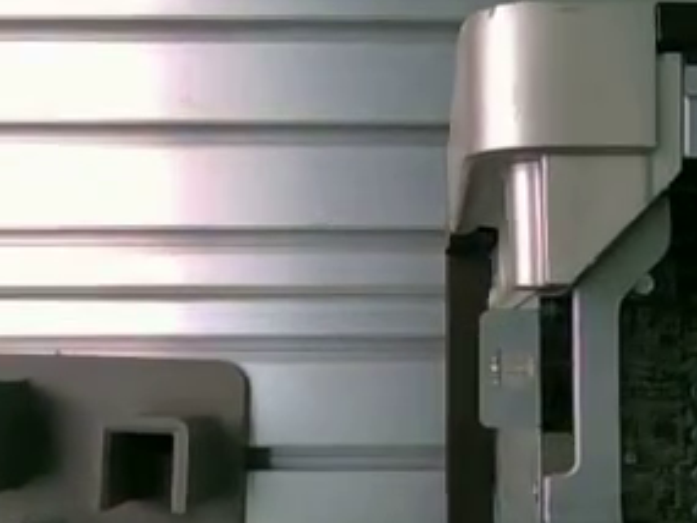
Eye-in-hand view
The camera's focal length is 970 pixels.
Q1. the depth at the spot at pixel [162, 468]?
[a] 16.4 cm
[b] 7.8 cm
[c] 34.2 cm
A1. [c] 34.2 cm

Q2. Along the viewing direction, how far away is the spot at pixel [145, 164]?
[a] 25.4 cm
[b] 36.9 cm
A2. [b] 36.9 cm

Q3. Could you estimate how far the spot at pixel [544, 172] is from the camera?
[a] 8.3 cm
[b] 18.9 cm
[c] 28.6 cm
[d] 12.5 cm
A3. [b] 18.9 cm

